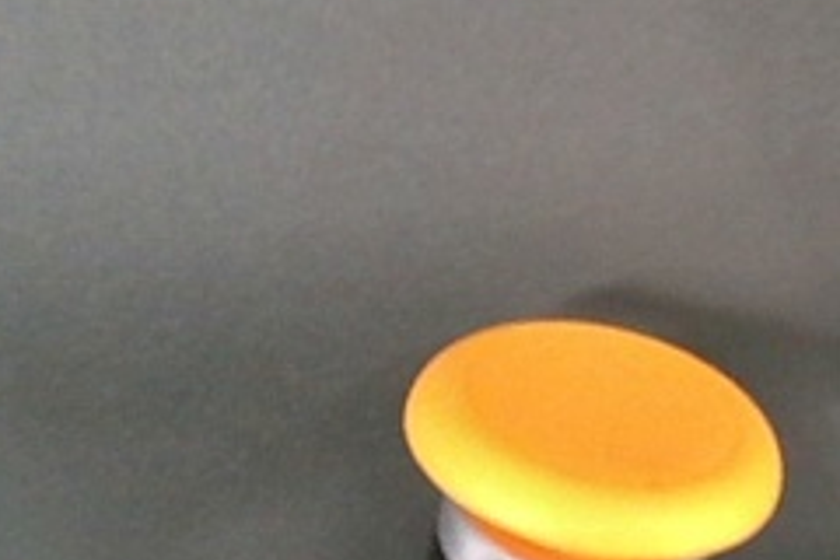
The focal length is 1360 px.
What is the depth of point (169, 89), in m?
0.159
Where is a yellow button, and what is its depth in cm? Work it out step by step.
Position in the image: (603, 449)
Endpoints: (411, 444), (775, 444)
Apparent size = 775 - 411 = 364 px
Physical size ≈ 4.0 cm
Distance from the camera = focal length * physical size / apparent size = 1360 * 4.0 / 364 = 14.9 cm
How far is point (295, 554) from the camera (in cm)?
17.9
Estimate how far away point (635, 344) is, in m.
0.159
